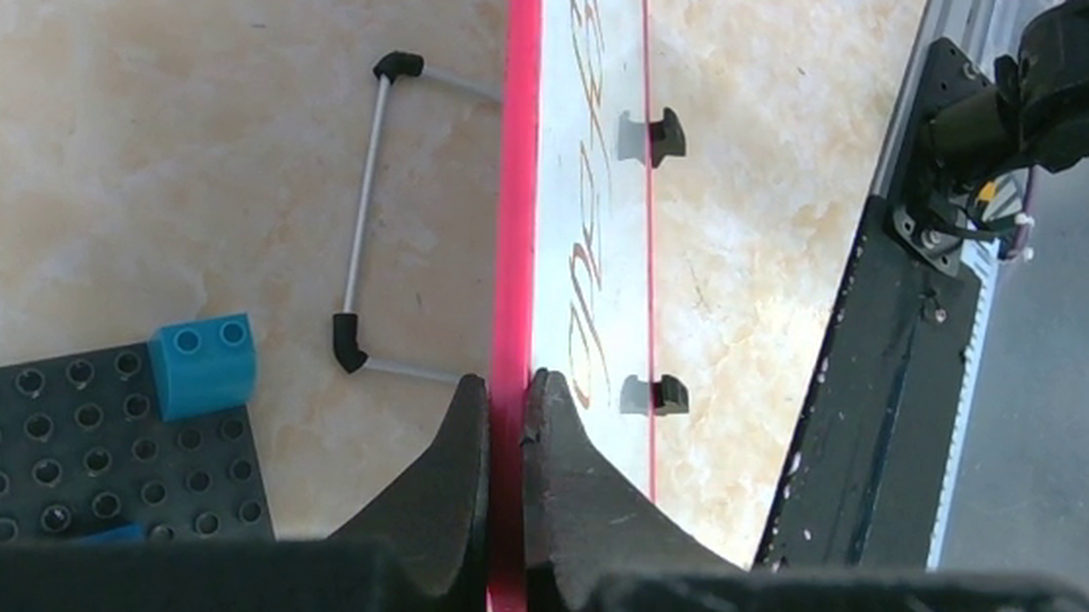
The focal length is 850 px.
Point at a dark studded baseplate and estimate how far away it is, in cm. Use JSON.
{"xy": [18, 452], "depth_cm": 29.0}
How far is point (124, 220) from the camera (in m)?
0.334
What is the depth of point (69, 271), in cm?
32.1
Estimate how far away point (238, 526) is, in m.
0.319
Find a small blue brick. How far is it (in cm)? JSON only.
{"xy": [203, 354], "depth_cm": 29.9}
